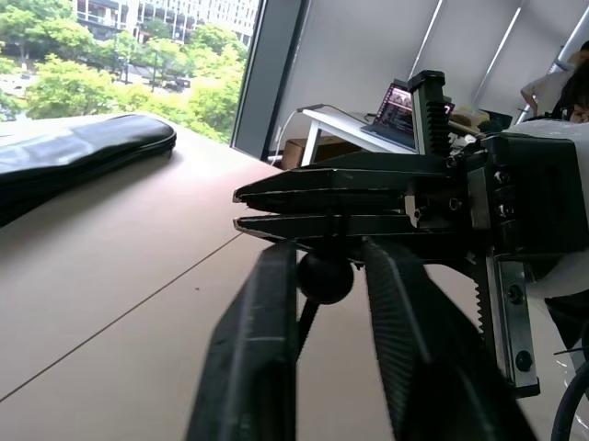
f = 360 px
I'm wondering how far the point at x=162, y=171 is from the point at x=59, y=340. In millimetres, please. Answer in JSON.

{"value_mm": 316}

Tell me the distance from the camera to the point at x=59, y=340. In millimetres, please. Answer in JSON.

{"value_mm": 243}

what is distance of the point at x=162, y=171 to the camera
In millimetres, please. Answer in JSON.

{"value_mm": 518}

